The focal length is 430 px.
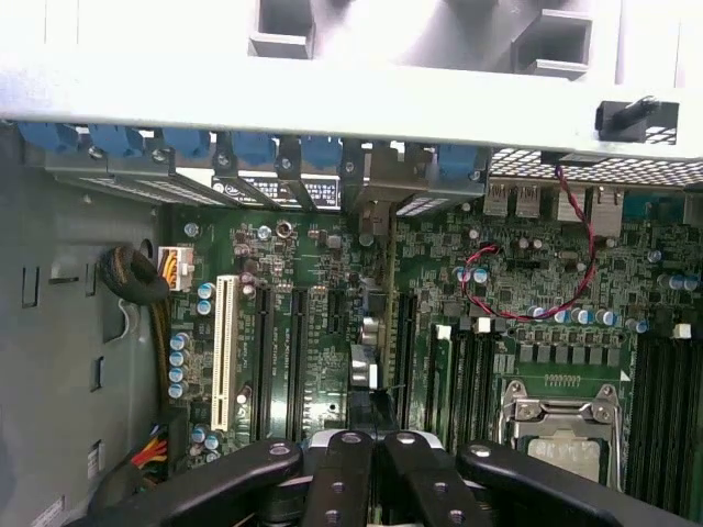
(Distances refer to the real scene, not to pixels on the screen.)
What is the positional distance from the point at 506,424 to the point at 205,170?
0.722ft

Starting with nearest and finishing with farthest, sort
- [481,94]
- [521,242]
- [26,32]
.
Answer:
1. [481,94]
2. [521,242]
3. [26,32]

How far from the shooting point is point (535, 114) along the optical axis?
100mm

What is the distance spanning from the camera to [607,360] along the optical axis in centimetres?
25.1

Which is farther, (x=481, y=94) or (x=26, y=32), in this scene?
(x=26, y=32)

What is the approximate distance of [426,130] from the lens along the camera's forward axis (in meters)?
0.099

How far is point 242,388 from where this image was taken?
9.86 inches

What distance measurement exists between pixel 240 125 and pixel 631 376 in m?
0.270

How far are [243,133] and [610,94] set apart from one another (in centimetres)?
9.6

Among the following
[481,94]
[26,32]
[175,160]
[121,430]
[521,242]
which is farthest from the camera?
[26,32]

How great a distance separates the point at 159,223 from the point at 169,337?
0.066 meters

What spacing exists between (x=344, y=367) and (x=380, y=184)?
14.3cm

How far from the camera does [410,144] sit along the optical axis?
0.138m

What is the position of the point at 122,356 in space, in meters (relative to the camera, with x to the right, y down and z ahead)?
(-0.113, 0.044, 0.213)

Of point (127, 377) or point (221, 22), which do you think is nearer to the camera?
point (127, 377)

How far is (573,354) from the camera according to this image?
25.0 centimetres

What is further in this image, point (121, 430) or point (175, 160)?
point (121, 430)

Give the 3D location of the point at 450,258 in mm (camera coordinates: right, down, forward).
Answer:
(59, -6, 253)

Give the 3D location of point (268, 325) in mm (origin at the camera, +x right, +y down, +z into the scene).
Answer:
(-47, 33, 249)

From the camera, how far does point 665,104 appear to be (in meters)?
0.102

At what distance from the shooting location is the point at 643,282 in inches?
10.08

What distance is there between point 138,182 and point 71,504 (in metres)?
0.137

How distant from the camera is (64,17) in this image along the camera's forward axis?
0.876ft
